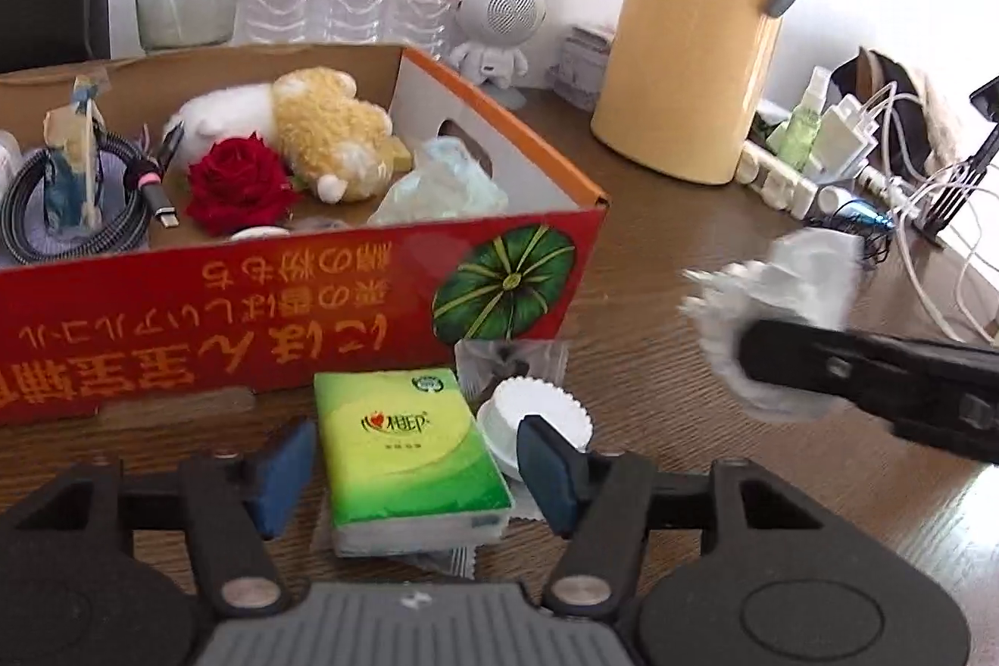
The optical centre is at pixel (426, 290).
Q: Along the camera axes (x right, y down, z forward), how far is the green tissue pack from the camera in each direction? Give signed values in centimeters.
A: [-0.2, 4.4, 14.3]
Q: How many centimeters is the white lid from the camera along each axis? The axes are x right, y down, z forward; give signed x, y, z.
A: [4.6, 3.9, 19.1]
